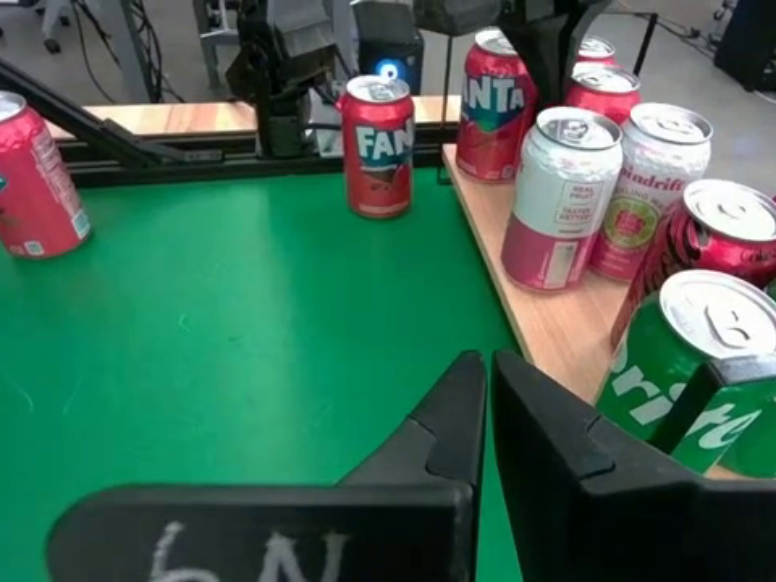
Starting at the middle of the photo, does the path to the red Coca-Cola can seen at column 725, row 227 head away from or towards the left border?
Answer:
Away from
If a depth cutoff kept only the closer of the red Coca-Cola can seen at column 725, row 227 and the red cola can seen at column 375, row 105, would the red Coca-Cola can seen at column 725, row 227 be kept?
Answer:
Yes
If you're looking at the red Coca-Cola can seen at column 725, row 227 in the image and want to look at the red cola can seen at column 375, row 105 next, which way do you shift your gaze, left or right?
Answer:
Left
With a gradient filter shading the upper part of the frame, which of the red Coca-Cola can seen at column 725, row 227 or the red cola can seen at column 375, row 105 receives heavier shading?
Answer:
The red cola can
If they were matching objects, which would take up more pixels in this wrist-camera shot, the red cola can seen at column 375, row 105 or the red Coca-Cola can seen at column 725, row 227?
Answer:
The red Coca-Cola can
